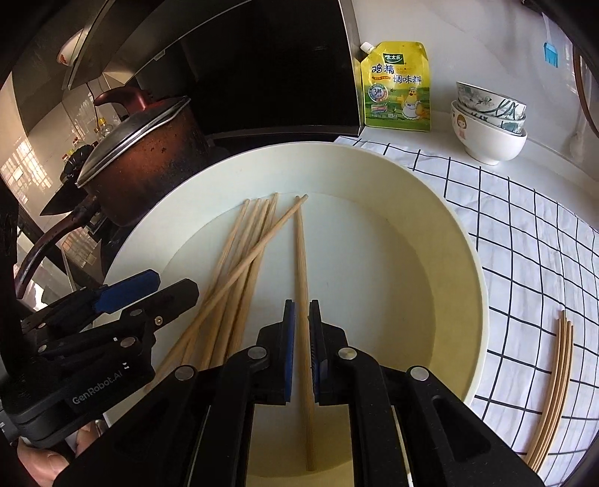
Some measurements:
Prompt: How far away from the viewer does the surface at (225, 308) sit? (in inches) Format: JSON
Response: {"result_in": 7.0}

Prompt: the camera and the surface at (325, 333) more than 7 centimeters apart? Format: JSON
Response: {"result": true}

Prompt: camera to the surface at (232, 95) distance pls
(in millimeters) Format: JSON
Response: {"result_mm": 390}

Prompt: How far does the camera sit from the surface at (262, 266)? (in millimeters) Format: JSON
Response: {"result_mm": 199}

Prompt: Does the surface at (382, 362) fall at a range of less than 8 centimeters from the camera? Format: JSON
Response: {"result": false}

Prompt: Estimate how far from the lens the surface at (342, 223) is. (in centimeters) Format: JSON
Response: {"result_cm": 20.5}

